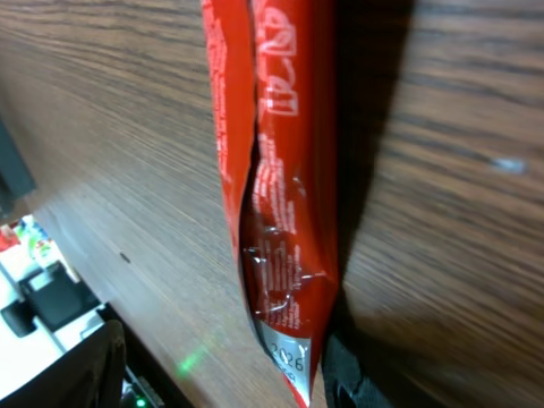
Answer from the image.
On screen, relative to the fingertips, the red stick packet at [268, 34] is higher.
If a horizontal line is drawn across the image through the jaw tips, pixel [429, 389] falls below it.
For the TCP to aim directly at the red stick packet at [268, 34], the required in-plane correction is 6 mm to the right and 71 mm up.
